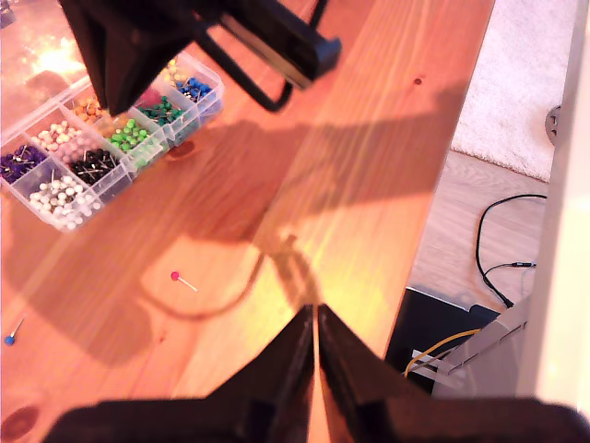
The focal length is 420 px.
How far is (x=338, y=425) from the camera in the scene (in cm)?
9.5

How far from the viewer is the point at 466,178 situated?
3.903ft

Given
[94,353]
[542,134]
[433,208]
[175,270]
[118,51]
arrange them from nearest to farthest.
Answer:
[118,51]
[94,353]
[175,270]
[433,208]
[542,134]

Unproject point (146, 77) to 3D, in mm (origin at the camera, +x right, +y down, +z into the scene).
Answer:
(-73, -70, 196)

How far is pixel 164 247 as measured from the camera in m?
0.225

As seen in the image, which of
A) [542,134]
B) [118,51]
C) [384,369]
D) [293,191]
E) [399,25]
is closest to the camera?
[384,369]

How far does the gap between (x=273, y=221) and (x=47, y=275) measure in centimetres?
11.9

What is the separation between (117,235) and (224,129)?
0.297 feet

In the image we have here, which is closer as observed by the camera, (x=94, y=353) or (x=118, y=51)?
(x=118, y=51)

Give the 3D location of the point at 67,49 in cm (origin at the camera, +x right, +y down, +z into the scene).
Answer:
(-15.7, -11.9, 28.0)

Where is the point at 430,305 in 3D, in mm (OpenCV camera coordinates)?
(267, 161, 861)

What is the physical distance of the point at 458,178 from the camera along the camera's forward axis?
3.896 feet

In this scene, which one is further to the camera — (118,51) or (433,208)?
(433,208)

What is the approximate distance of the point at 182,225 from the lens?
231mm

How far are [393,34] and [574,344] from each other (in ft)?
0.772

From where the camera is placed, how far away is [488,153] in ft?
4.055

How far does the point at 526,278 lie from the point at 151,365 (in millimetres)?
1082

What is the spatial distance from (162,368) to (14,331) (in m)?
0.074

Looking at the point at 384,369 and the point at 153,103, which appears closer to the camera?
the point at 384,369

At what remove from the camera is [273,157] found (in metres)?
0.255

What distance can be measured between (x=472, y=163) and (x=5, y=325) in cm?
122.0

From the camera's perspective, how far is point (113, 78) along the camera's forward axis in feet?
0.603

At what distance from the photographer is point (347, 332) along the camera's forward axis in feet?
0.360
